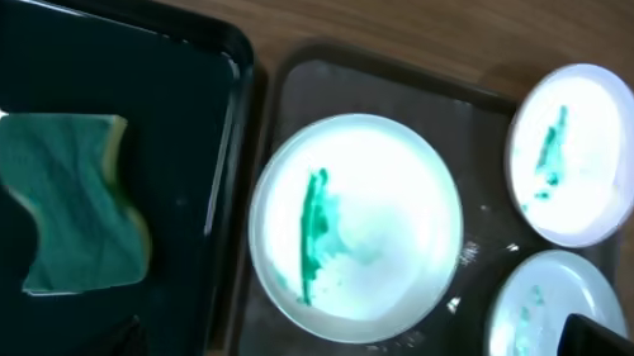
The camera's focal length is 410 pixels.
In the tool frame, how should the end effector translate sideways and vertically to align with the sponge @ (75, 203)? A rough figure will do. left: 0.17 metres, down: 0.05 metres
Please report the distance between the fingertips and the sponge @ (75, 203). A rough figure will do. 0.23 metres
